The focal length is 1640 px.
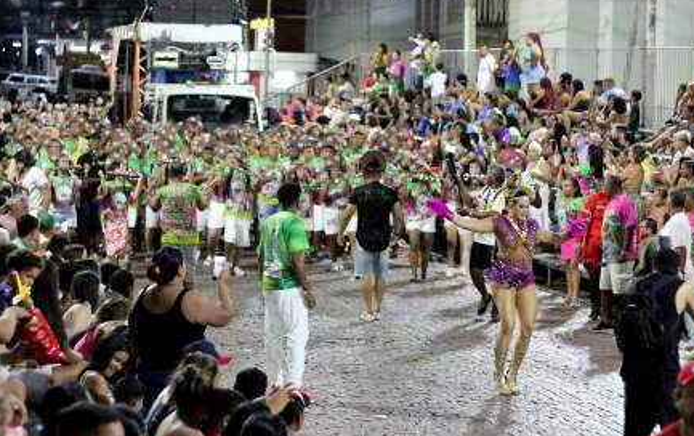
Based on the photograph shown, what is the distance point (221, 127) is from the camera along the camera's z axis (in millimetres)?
30900

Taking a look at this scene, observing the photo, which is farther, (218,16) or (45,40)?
(45,40)

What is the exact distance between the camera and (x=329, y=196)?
935 inches

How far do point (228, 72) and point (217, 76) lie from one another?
0.38m

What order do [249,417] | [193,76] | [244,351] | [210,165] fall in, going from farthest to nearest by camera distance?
1. [193,76]
2. [210,165]
3. [244,351]
4. [249,417]

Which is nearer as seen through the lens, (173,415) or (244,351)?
(173,415)

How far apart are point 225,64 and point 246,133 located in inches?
473

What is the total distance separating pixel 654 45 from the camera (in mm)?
30203

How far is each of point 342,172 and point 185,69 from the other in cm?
1423

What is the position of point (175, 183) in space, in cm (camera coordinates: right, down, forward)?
(-201, -40, 1917)

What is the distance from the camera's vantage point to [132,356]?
31.9 feet

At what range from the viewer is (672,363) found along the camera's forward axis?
9819mm

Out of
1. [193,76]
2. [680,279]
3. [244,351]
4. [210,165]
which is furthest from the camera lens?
[193,76]

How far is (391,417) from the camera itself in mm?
12959

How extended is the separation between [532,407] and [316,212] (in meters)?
11.0

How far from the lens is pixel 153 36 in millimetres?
36995

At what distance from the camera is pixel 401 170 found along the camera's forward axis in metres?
23.0

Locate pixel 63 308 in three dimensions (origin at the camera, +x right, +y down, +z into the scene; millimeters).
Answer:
(-2007, 641, 11552)

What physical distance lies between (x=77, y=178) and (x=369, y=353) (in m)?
8.48

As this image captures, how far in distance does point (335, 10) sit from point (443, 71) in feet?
66.3

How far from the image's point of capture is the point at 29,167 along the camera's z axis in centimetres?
2284

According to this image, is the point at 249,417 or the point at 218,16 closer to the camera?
the point at 249,417

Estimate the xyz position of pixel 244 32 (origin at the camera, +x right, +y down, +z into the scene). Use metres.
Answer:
(-2.45, -4.42, 39.05)
